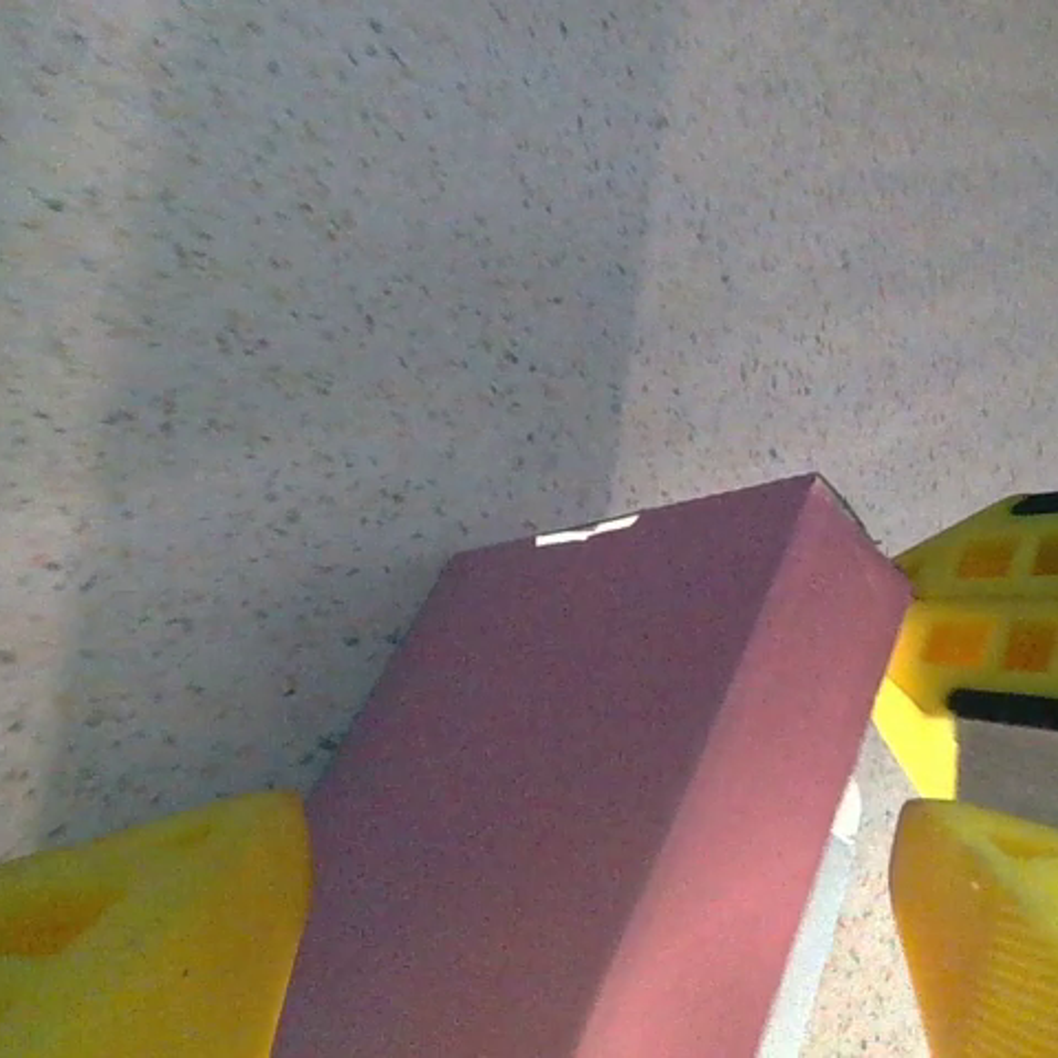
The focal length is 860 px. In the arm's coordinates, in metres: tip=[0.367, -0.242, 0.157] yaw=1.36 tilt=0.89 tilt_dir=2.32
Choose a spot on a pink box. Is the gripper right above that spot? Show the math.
Pink box: at (574, 805)
Going straight down, the gripper lands at: (264, 774)
Error right in the picture ≈ 0.017 m
Error up in the picture ≈ 0.001 m
Picture right, in the arm's axes = (cos(yaw), sin(yaw)) = (cos(1.36), sin(1.36)) = (0.209, 0.978)
Picture up, in the arm's axes = (-sin(yaw), cos(yaw)) = (-0.978, 0.209)
Move = error right × picture right + error up × picture up = 0.017 × (0.209, 0.978) + 0.001 × (-0.978, 0.209) = (0.003, 0.017) m
New position = tip + move = (0.367, -0.242) + (0.003, 0.017) = (0.370, -0.225) m
Length of the move = √(0.003² + 0.017²) = 0.017 m
Lined up (within 0.02 m)? 0.017 < 0.02, so yes
